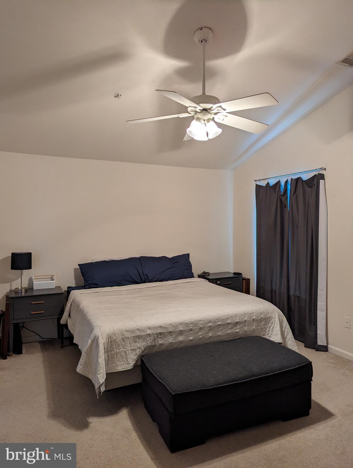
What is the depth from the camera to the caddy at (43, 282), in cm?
422.7
